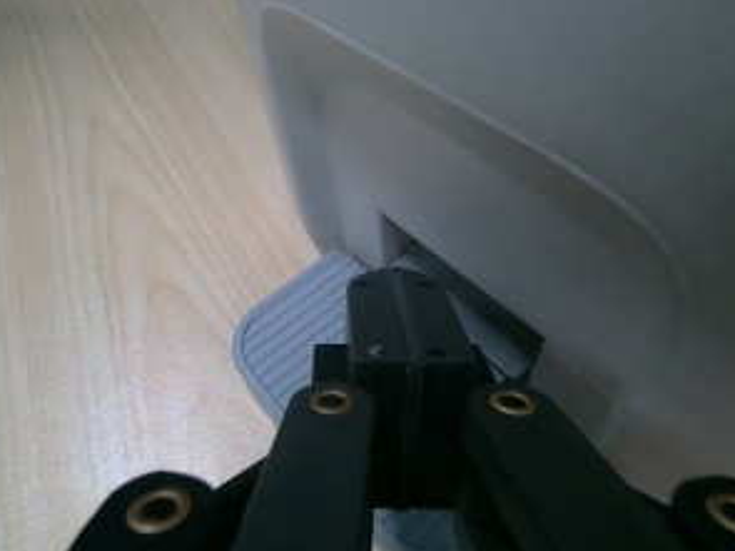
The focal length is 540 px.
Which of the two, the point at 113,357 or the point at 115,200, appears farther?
the point at 115,200

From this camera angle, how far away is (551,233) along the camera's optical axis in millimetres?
60

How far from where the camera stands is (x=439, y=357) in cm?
7.7

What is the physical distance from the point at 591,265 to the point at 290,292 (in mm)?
62

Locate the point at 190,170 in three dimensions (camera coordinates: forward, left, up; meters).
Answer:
(0.170, 0.057, 0.034)

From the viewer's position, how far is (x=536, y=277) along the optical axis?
6.8cm

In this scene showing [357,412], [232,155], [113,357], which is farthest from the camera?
[232,155]

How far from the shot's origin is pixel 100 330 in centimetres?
13.6

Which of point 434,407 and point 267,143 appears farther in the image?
point 267,143

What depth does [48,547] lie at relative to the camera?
105mm

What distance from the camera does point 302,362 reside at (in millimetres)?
96

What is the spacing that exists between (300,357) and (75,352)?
7.0cm

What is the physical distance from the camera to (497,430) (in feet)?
0.209

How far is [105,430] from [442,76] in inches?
4.22

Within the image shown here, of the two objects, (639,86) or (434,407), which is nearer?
(639,86)

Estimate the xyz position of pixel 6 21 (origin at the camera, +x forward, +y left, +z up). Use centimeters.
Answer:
(23.8, 16.7, 11.7)

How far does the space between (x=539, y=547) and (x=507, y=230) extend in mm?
35

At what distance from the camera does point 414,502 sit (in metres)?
0.077

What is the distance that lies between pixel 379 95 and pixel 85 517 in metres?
0.101

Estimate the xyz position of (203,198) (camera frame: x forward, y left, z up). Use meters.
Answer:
(0.162, 0.050, 0.024)

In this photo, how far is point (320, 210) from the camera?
0.109m

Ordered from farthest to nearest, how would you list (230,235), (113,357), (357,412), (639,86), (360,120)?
1. (230,235)
2. (113,357)
3. (360,120)
4. (357,412)
5. (639,86)

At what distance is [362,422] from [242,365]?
0.125ft
